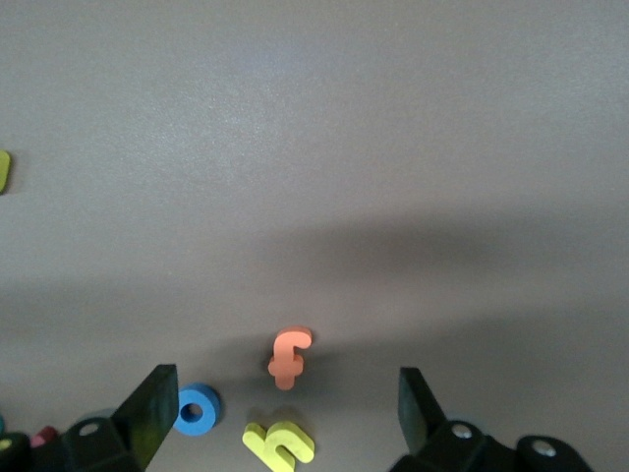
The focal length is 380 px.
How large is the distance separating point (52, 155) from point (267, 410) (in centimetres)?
16.7

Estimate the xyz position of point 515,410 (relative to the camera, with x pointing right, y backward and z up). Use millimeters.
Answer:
(101, -192, -88)

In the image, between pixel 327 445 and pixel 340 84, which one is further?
pixel 327 445

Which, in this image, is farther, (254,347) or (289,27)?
(254,347)

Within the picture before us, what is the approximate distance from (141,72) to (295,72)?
0.240ft

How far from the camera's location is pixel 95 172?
0.185 m

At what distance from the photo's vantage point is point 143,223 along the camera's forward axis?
0.615 feet

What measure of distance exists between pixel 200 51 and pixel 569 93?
17.1cm

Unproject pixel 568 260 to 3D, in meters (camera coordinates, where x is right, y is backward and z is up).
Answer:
(0.121, -0.181, -0.011)

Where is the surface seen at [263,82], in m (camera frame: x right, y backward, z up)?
(-0.025, -0.176, 0.072)

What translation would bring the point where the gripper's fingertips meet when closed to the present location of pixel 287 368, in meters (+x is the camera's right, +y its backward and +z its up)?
(-0.004, -0.022, -0.004)

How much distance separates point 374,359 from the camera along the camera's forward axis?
0.191 meters

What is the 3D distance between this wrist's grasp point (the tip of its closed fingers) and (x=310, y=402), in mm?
42

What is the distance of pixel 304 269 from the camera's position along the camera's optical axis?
187mm

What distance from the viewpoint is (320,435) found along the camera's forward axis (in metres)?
0.198

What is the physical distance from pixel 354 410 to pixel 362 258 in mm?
80

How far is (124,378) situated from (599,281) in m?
0.244

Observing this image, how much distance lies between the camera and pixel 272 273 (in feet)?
0.616

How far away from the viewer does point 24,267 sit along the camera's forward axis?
0.193 meters

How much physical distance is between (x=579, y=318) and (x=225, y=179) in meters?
0.185

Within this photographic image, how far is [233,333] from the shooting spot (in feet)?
0.633

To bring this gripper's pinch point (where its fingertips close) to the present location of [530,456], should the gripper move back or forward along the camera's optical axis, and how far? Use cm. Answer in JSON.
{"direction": "back", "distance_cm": 7.1}

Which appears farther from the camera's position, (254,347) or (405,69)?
(254,347)

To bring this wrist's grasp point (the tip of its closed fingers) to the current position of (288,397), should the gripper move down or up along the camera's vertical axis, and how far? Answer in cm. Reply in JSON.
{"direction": "down", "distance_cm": 2.3}

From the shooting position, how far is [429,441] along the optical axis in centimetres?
10.1
